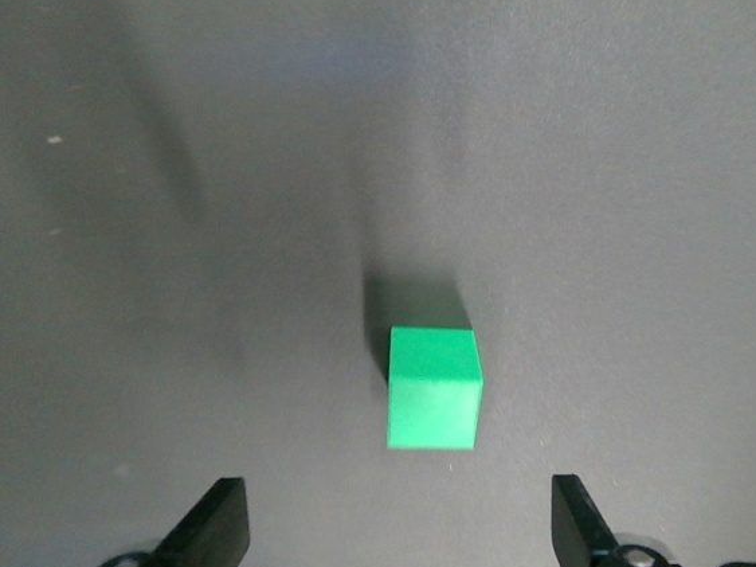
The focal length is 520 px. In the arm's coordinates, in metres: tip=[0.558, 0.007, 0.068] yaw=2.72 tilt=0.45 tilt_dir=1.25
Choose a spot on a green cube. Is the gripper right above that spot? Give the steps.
Green cube: at (434, 371)
Spot straight below the gripper: (400, 427)
Offset right in the picture ≈ 0.014 m
Offset up in the picture ≈ 0.020 m
Picture right, in the arm's axes = (cos(yaw), sin(yaw)) = (cos(2.72), sin(2.72)) = (-0.912, 0.409)
Picture up, in the arm's axes = (-sin(yaw), cos(yaw)) = (-0.409, -0.912)
Move = offset right × picture right + offset up × picture up = 0.014 × (-0.912, 0.409) + 0.020 × (-0.409, -0.912) = (-0.021, -0.013) m
New position = tip + move = (0.558, 0.007) + (-0.021, -0.013) = (0.537, -0.006) m
Length of the move = √((-0.021)² + (-0.013)²) = 0.025 m
Lined up (within 0.02 m)? 0.025 ≥ 0.02, so no
